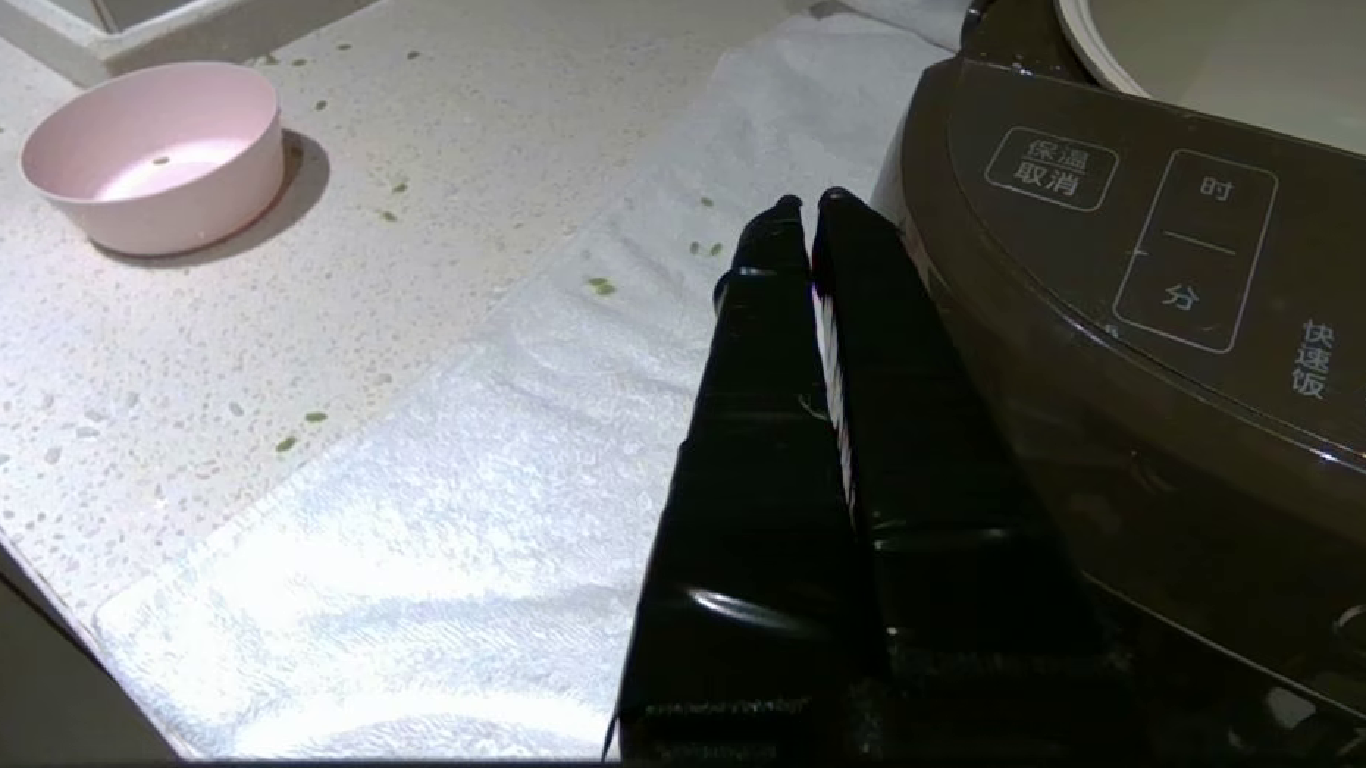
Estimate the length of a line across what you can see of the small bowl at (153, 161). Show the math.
Real span ≈ 12.1 cm
Endpoints: (29, 182), (279, 141)
Span in the image = √((279 − 29)² + (182 − 141)²) = 253 px
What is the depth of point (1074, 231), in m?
0.17
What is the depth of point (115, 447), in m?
0.39
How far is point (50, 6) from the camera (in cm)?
57.1
